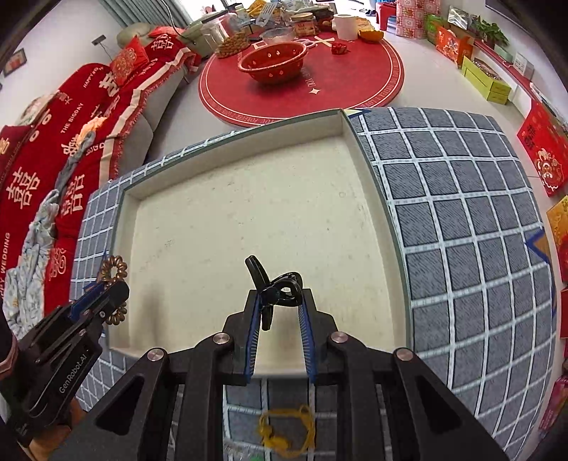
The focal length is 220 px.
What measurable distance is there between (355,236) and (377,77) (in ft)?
1.560

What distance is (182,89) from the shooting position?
4.999 feet

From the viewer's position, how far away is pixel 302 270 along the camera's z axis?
0.171 meters

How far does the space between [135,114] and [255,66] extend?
0.876m

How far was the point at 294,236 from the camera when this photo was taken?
0.594 feet

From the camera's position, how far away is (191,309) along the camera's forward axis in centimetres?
18.7

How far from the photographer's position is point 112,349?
16.9 centimetres

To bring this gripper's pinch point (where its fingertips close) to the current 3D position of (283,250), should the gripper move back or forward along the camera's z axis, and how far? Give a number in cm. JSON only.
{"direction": "forward", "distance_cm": 5.1}

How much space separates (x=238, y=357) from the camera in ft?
0.226

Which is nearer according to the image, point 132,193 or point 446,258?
point 446,258

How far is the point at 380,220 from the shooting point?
5.97 inches

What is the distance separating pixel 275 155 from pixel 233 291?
14.0 cm

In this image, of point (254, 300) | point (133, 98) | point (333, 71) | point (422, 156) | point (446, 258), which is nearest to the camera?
point (254, 300)

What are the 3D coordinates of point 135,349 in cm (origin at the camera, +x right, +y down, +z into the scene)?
(-16.8, 12.6, 19.4)

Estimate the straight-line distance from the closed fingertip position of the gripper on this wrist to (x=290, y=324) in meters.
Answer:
0.042

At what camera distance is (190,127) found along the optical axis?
122.6 centimetres

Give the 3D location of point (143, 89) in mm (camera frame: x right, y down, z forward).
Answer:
(-836, -953, 909)

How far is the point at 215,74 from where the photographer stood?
578mm

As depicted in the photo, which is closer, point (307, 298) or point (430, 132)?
point (307, 298)

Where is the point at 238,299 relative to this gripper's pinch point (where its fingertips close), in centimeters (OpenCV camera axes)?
(-3.5, 1.1, 4.8)

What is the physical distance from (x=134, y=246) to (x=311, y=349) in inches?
10.38

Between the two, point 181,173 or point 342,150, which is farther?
point 181,173

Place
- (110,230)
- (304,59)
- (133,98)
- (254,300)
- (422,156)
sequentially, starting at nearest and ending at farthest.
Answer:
(254,300) < (422,156) < (110,230) < (304,59) < (133,98)

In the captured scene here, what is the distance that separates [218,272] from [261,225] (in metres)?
0.057

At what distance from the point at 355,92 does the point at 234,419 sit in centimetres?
57.5

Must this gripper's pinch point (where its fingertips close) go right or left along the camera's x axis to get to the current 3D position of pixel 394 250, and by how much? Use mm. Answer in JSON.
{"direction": "right", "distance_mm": 76}

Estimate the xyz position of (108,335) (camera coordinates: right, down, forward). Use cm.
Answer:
(-19.3, 10.7, 17.6)
